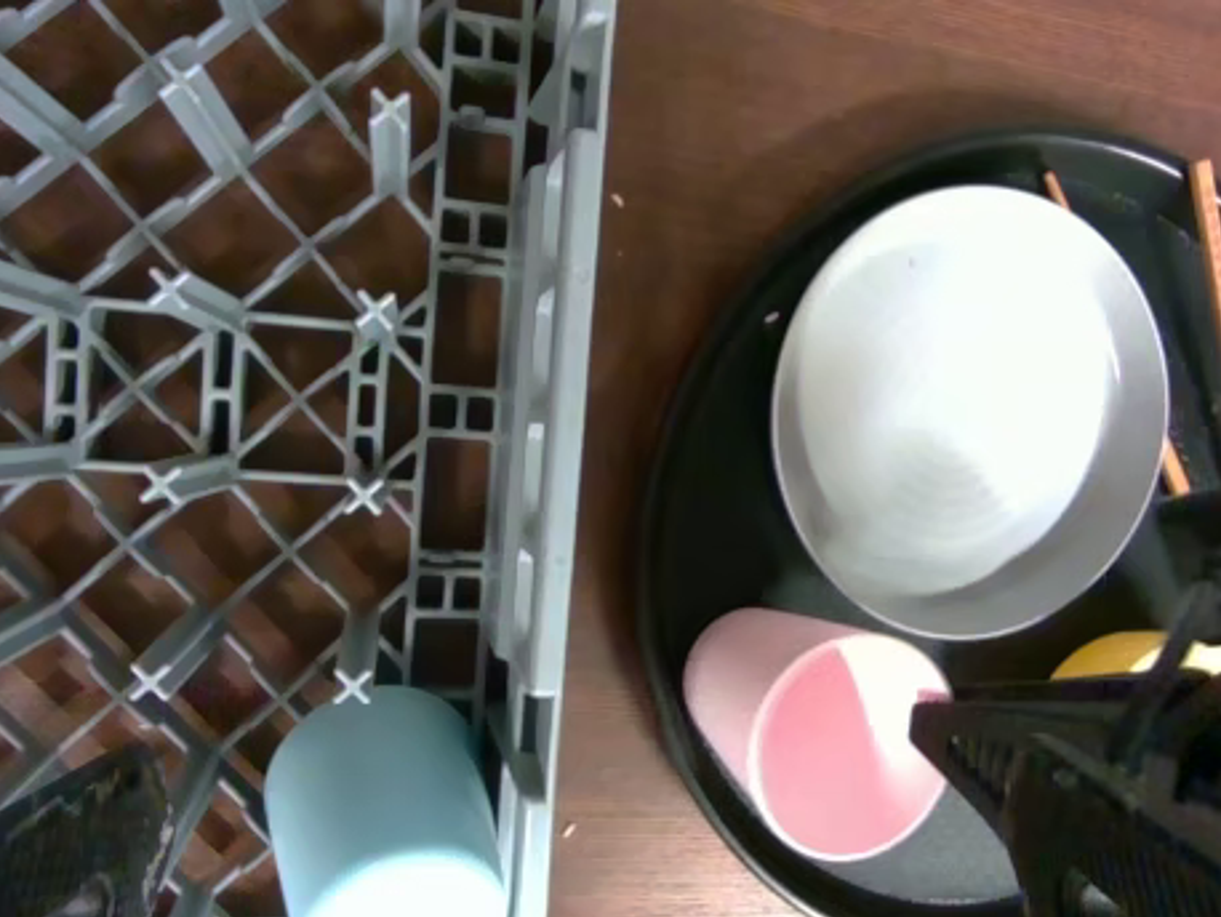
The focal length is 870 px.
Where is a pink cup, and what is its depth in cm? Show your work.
Location: (809, 689)
Endpoints: (786, 840), (839, 628)
Size in the image = √((839 − 786)² + (840 − 628)²) = 219 px
Real size ≈ 7.1 cm
Depth = focal length × real size ÷ size in the image = 870 × 7.1 ÷ 219 = 28.2 cm
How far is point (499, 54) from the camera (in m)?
0.315
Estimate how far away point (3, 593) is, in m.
0.293
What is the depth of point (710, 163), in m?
0.348
